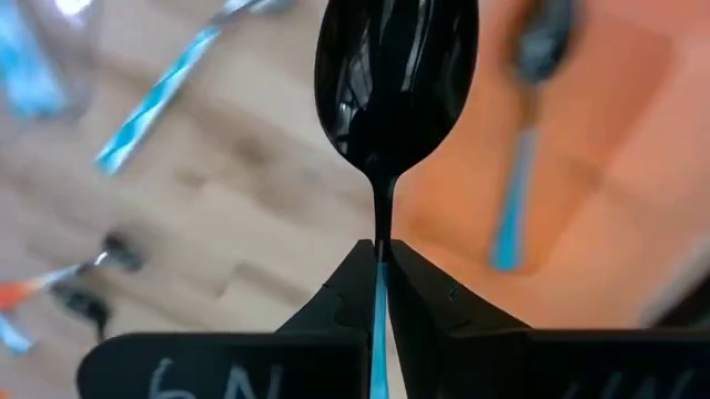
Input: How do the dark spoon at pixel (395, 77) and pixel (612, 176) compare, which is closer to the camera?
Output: the dark spoon at pixel (395, 77)
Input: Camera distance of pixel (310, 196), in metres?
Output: 0.246 m
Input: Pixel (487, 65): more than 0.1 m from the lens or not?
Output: yes
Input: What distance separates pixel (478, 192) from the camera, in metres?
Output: 0.233 m
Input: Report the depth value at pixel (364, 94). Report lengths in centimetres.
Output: 8.2 cm
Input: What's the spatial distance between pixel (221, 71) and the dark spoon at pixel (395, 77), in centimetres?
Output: 17.6 cm
